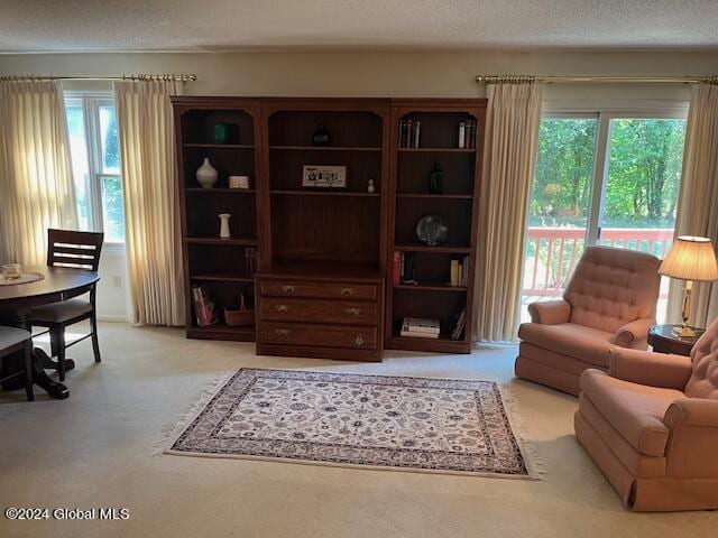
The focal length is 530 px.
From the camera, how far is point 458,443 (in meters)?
2.88

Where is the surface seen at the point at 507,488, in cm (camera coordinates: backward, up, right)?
(-249, -103, 70)

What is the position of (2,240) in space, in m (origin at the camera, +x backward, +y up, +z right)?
(-4.89, 0.26, -3.30)

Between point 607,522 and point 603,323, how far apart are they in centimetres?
180

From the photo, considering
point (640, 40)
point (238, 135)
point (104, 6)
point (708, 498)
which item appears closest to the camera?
point (708, 498)

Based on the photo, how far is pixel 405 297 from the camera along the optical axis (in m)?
4.56

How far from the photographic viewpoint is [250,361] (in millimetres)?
4020

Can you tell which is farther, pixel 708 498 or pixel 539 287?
pixel 539 287

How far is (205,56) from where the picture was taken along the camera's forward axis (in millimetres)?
4414

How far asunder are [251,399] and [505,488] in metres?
1.63

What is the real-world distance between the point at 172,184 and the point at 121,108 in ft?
2.49

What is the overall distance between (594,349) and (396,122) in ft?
6.94

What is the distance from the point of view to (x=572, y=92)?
13.6 feet

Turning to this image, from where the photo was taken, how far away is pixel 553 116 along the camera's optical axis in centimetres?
423

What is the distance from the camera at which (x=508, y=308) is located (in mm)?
4438

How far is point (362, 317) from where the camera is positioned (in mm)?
4008

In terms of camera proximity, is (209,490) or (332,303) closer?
(209,490)

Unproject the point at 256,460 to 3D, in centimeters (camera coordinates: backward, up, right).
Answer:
(-267, -97, -52)

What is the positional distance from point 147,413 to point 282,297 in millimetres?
1289

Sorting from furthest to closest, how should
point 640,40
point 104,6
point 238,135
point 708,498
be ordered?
point 238,135, point 640,40, point 104,6, point 708,498

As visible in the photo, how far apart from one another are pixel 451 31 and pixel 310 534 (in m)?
3.09

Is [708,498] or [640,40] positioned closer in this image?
[708,498]

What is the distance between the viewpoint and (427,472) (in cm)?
260
